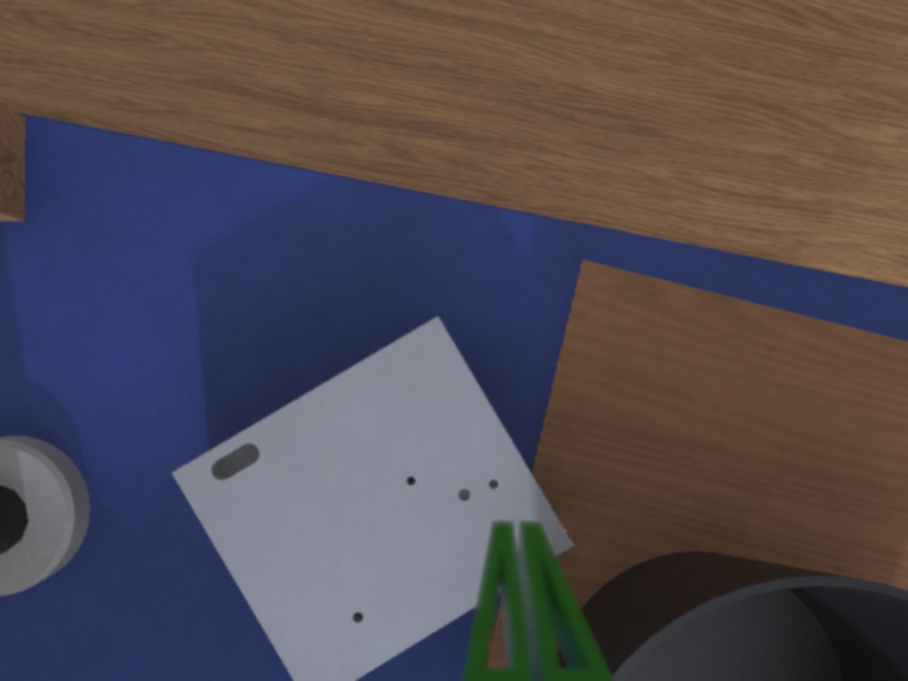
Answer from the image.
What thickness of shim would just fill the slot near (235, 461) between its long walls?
Approximately 0.4 inches.

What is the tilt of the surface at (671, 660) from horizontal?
Approximately 0 deg.

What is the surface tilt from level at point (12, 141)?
Approximately 90 deg.

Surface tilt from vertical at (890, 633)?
Approximately 11 deg.

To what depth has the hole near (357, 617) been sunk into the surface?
Approximately 0.3 inches.

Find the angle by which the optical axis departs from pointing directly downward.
Approximately 3 deg.

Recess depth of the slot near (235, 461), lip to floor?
Approximately 0.4 inches.

